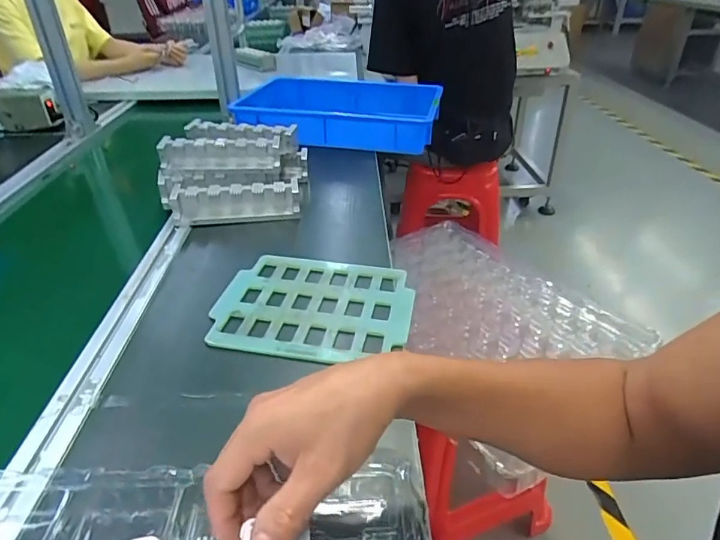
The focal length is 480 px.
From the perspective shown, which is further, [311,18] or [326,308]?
[311,18]

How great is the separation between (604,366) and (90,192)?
120.2cm

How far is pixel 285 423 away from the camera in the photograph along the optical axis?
279mm

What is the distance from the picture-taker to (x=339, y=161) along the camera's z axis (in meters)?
0.979

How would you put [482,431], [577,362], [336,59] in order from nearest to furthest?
[482,431], [577,362], [336,59]

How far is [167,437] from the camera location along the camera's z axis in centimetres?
41.3

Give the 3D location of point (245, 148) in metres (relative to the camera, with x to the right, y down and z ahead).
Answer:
(-0.189, -0.200, 0.792)

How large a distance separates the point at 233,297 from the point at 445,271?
1.646ft

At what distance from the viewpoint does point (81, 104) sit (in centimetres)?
108.2

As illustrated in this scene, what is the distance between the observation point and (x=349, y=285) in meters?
0.594

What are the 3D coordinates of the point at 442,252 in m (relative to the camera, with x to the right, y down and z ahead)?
(0.176, -0.037, 1.025)

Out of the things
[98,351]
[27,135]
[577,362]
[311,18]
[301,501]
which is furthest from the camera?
[311,18]

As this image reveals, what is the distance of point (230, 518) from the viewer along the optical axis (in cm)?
27.7

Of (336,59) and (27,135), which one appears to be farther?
(336,59)

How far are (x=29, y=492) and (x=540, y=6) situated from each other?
102.82 inches

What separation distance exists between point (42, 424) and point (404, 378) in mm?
344

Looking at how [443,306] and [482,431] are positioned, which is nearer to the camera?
[482,431]

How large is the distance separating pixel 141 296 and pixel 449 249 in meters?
0.648

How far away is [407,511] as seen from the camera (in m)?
0.337

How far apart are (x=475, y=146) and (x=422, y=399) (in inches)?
51.54

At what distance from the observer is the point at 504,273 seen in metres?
0.971

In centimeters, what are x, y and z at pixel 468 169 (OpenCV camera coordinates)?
(34.0, -31.4, 149.9)

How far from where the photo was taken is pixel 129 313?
57.1cm
